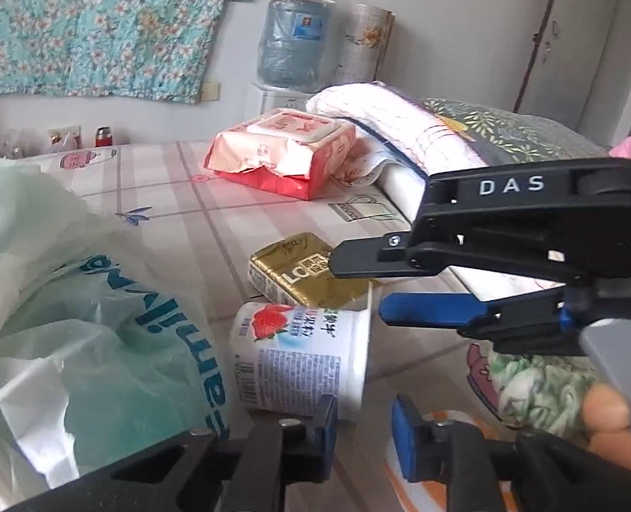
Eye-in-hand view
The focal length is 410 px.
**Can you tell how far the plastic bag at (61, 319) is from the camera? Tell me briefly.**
Its depth is about 120mm.

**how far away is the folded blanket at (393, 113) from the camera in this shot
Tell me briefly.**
Maybe 486mm.

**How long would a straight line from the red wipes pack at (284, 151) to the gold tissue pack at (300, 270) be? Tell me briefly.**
Looks like 175mm.

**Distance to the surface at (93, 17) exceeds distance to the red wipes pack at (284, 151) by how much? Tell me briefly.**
Looks like 928mm.

